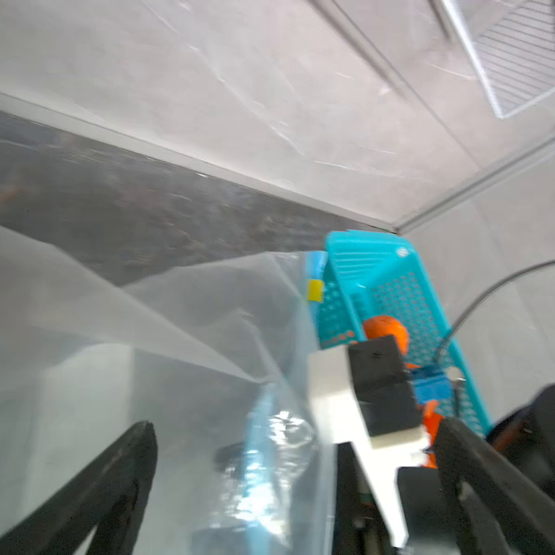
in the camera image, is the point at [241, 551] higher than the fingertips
No.
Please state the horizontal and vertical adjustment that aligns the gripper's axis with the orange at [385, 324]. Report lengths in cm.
You'd move 12.6 centimetres right and 18.2 centimetres down.
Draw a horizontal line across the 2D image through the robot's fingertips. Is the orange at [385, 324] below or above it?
In the 2D image, the orange at [385, 324] is above the robot's fingertips.
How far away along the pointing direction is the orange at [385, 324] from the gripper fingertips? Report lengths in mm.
Something like 295 millimetres.
